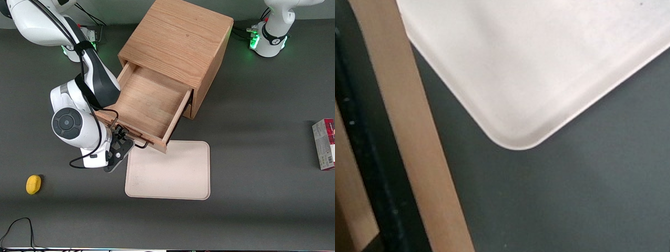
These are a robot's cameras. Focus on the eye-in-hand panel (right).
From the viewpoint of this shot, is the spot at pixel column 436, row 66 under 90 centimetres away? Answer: Yes
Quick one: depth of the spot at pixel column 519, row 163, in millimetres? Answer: 412
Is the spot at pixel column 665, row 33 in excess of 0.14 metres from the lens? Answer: Yes
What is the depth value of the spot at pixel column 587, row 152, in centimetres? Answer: 39.2
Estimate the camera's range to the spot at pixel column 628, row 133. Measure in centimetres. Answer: 37.7
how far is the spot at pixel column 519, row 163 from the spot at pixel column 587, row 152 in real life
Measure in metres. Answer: 0.065
